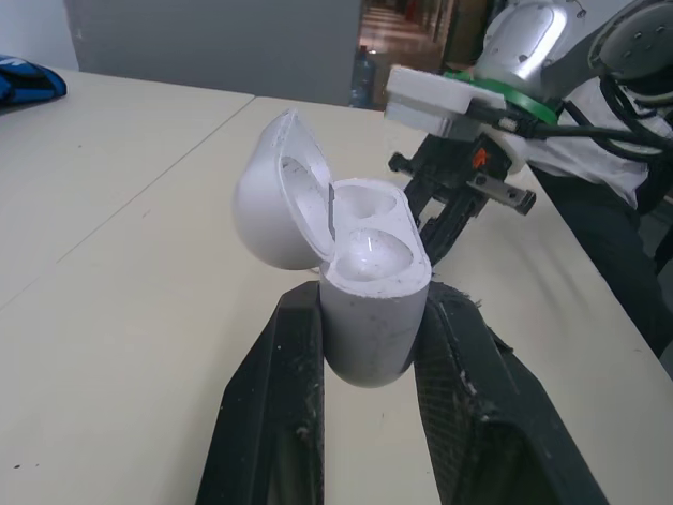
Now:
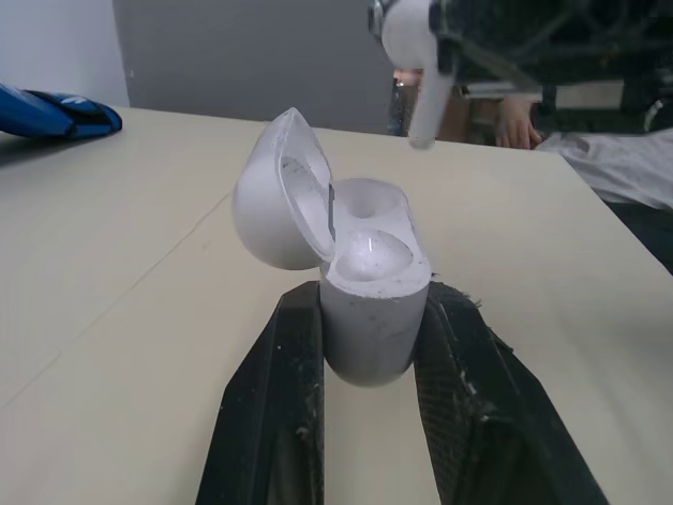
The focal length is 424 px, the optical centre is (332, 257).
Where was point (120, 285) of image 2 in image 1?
[55, 250]
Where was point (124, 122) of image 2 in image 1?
[69, 87]
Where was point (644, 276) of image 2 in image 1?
[548, 244]
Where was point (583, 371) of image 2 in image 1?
hidden
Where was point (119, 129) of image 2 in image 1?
[63, 94]
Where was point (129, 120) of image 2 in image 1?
[75, 85]
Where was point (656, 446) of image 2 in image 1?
hidden
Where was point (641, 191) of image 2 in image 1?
[581, 166]
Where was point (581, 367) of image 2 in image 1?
hidden
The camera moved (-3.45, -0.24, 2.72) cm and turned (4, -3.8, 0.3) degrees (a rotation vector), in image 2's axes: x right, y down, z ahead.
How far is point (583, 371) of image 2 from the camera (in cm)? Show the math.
Match in image 1: hidden, so can't triangulate
Depth ≈ 24.0 cm
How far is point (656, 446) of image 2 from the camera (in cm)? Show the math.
Match in image 1: hidden, so can't triangulate
Depth ≈ 20.1 cm
